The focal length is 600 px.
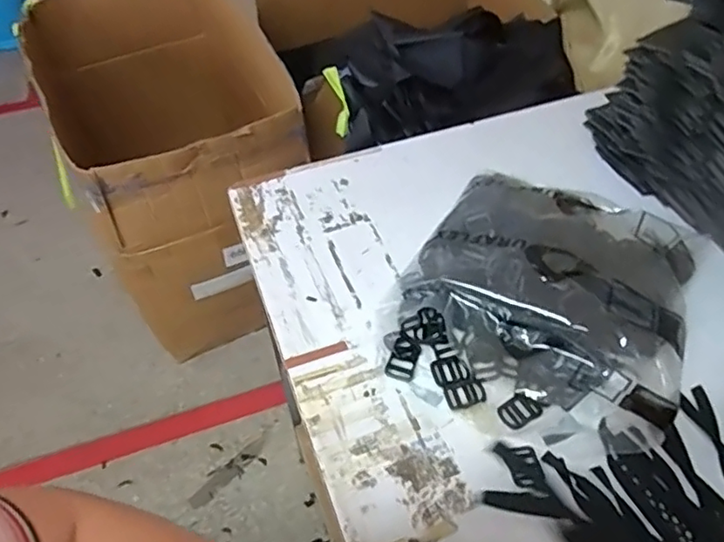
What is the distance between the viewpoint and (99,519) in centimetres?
34.6

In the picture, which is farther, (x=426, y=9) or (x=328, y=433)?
(x=426, y=9)

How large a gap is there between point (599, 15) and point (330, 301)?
891 mm

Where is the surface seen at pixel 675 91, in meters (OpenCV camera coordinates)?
(0.329, -0.188, 0.631)

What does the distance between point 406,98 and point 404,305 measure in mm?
532

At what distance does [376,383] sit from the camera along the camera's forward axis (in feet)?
1.830

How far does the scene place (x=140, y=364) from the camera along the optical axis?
140.0cm

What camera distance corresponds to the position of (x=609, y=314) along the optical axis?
52.8 centimetres

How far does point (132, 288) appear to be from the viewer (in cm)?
119.0

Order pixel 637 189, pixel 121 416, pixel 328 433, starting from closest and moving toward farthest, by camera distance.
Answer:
pixel 328 433, pixel 637 189, pixel 121 416

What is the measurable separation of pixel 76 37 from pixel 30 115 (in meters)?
0.595

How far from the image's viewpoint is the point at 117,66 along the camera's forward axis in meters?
1.524

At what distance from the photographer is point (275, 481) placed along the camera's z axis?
4.054 feet

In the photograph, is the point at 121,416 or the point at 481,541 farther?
the point at 121,416

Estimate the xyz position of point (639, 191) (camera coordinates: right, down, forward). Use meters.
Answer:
(0.324, -0.093, 0.700)

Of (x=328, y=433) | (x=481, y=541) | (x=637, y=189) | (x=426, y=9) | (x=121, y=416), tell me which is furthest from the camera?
(x=426, y=9)

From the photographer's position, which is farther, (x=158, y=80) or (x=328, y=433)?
(x=158, y=80)

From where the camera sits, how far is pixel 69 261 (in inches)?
63.00

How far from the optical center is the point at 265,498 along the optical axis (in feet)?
4.009

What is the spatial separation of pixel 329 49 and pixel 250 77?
28.8 cm

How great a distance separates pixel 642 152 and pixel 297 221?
0.397m

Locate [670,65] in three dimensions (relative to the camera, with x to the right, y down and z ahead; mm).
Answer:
(319, -212, 621)

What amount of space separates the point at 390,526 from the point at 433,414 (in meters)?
0.105
